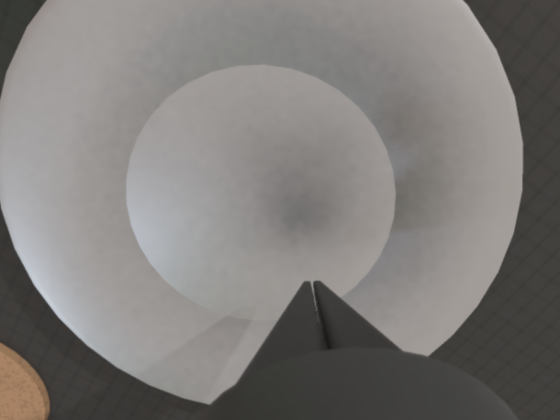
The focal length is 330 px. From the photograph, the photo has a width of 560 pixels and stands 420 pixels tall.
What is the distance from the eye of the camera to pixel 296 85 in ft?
0.44

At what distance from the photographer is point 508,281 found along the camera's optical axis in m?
0.17

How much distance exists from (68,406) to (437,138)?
258 millimetres

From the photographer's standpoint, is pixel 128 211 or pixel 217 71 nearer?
pixel 217 71

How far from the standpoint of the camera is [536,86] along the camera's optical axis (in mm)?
137

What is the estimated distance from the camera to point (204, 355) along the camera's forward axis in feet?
0.57

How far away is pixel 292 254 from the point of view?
162mm

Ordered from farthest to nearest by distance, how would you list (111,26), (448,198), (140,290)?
(140,290)
(448,198)
(111,26)

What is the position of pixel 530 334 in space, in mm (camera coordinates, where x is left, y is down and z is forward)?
(-138, 68, 180)

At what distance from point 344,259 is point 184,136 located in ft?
0.31

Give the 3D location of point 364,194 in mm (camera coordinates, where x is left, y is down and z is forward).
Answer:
(-39, -7, 150)

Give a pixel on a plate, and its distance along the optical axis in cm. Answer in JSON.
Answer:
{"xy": [254, 155], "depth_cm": 14.5}

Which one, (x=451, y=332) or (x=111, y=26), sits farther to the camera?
(x=451, y=332)

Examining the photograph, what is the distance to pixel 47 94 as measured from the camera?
0.420 feet

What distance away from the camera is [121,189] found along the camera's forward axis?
15.1 cm

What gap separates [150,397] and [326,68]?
210 mm

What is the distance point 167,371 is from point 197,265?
0.06 metres

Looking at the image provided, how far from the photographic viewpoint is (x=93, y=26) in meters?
0.12
